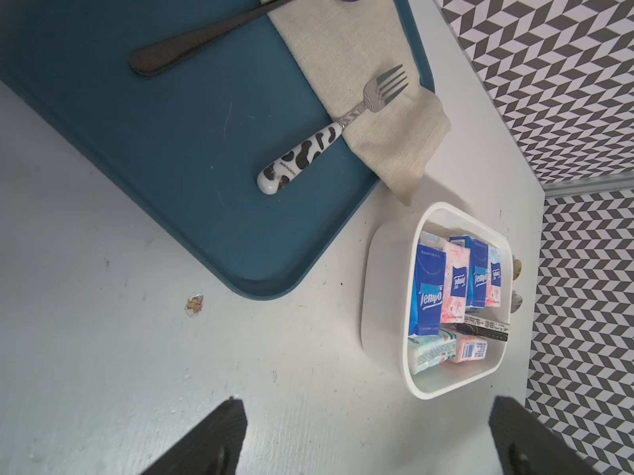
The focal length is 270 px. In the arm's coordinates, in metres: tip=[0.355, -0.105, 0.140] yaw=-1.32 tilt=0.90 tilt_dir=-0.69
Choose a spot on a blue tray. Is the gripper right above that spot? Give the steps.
Blue tray: pixel (182, 172)
Going straight down, the gripper lands at: (224, 332)
Offset right in the picture ≈ -0.026 m
Offset up in the picture ≈ 0.095 m
Picture right, in the arm's axes = (cos(yaw), sin(yaw)) = (cos(-1.32), sin(-1.32)) = (0.248, -0.969)
Picture up, in the arm's axes = (-sin(yaw), cos(yaw)) = (0.969, 0.248)
Move = offset right × picture right + offset up × picture up = -0.026 × (0.248, -0.969) + 0.095 × (0.969, 0.248) = (0.086, 0.049) m
Goal = tip + move = (0.355, -0.105) + (0.086, 0.049) = (0.441, -0.056) m
Distance to move = √(0.086² + 0.049²) = 0.099 m
Lined up (within 0.02 m)? 0.099 ≥ 0.02, so no
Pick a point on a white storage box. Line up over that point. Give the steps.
White storage box: pixel (380, 313)
Going straight down, the gripper lands at: (224, 332)
Offset right in the picture ≈ 0.121 m
Offset up in the picture ≈ -0.001 m
Picture right, in the arm's axes = (cos(yaw), sin(yaw)) = (cos(-1.32), sin(-1.32)) = (0.248, -0.969)
Picture up, in the arm's axes = (-sin(yaw), cos(yaw)) = (0.969, 0.248)
Move = offset right × picture right + offset up × picture up = 0.121 × (0.248, -0.969) + (-0.001) × (0.969, 0.248) = (0.029, -0.117) m
Goal = tip + move = (0.355, -0.105) + (0.029, -0.117) = (0.384, -0.222) m
Distance to move = √(0.029² + (-0.117)²) = 0.121 m
Already lined up (within 0.02 m)? 0.121 ≥ 0.02, so no
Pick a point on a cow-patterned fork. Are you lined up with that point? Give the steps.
Cow-patterned fork: pixel (323, 139)
Going straight down, the gripper lands at: (224, 332)
Offset right in the picture ≈ 0.066 m
Offset up in the picture ≈ 0.133 m
Picture right, in the arm's axes = (cos(yaw), sin(yaw)) = (cos(-1.32), sin(-1.32)) = (0.248, -0.969)
Picture up, in the arm's axes = (-sin(yaw), cos(yaw)) = (0.969, 0.248)
Move = offset right × picture right + offset up × picture up = 0.066 × (0.248, -0.969) + 0.133 × (0.969, 0.248) = (0.145, -0.031) m
Goal = tip + move = (0.355, -0.105) + (0.145, -0.031) = (0.500, -0.136) m
Distance to move = √(0.145² + (-0.031)²) = 0.148 m
Lined up (within 0.02 m)? 0.148 ≥ 0.02, so no
